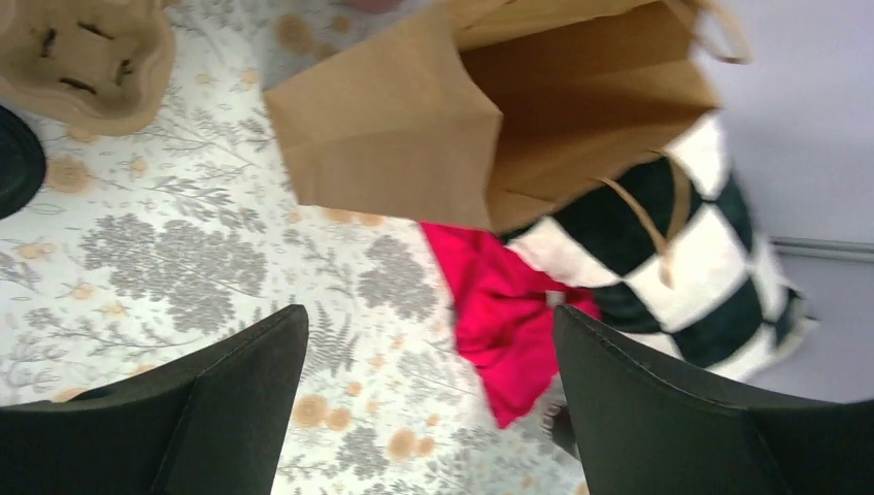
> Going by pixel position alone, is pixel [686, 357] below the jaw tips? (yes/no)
Yes
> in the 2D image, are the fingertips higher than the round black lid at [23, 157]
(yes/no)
No
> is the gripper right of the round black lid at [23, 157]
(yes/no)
Yes
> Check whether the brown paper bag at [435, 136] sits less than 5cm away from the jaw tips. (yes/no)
No
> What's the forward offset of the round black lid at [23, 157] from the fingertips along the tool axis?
18.5cm
